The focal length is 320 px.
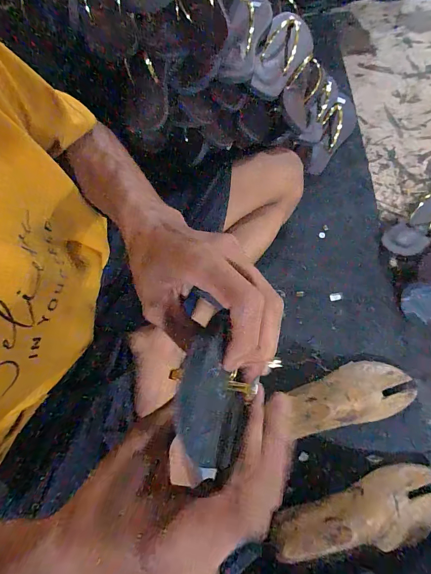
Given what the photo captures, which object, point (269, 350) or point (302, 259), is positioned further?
point (302, 259)

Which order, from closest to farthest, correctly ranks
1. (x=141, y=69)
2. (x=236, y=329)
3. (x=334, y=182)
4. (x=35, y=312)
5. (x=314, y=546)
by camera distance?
(x=236, y=329), (x=35, y=312), (x=314, y=546), (x=141, y=69), (x=334, y=182)

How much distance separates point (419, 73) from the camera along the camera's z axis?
65.6cm

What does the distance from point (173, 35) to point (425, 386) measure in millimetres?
671

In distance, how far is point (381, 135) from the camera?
637 mm

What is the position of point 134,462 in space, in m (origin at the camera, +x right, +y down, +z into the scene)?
(-0.049, 0.106, 0.237)

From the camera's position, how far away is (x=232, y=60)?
17.87 inches

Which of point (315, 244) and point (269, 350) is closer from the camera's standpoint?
point (269, 350)

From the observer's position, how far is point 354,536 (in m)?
0.405

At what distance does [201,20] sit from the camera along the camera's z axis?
1.377 feet

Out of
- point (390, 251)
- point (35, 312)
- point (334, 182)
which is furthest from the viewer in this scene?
point (334, 182)

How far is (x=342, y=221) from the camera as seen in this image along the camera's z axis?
0.582m

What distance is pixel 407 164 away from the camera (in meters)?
0.611

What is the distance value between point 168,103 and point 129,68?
0.259ft

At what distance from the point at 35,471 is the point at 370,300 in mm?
508

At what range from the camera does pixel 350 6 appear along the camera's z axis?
2.344 ft

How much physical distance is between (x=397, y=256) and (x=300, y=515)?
40.3 centimetres

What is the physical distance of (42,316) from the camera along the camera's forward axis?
0.312 metres

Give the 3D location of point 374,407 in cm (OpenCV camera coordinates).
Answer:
(22.9, 16.2, 47.0)

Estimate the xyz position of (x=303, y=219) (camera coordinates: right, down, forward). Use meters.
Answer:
(0.174, -0.138, 0.591)

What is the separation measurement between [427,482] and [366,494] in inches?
3.55

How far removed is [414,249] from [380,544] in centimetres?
40.8

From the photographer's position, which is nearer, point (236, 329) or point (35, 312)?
point (236, 329)
